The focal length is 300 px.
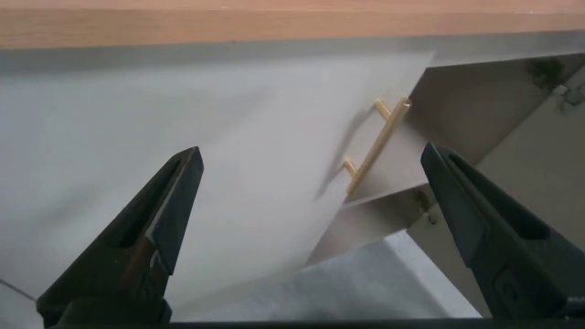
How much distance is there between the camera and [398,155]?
25.61 inches

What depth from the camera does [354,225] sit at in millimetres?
841

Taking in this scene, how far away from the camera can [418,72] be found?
0.283 m

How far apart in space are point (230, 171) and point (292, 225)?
19.5cm

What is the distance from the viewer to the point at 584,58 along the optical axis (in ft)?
1.526

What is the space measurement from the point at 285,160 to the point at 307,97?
0.082 metres

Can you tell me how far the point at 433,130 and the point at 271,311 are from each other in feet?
2.040

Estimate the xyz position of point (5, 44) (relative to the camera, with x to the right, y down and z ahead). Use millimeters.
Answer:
(-105, -45, 108)

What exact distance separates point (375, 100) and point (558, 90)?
0.422 metres

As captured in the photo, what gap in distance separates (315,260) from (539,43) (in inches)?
23.91

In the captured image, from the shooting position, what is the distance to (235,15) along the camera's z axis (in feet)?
0.451

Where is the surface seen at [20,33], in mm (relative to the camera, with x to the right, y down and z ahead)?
(-98, -48, 106)

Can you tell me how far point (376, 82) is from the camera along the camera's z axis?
26.8 cm

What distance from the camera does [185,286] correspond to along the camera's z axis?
470 mm

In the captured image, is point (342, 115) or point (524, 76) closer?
point (342, 115)

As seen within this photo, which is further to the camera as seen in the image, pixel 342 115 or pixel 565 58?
pixel 565 58

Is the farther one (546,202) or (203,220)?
(546,202)

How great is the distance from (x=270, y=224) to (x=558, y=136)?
0.521 metres

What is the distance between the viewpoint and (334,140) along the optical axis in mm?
315

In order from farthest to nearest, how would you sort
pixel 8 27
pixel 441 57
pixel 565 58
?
1. pixel 565 58
2. pixel 441 57
3. pixel 8 27

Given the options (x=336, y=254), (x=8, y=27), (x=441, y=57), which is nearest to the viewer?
(x=8, y=27)

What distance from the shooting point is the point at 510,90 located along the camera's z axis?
1.845ft

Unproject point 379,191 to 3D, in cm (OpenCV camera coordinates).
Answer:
(16.8, 4.7, 57.2)
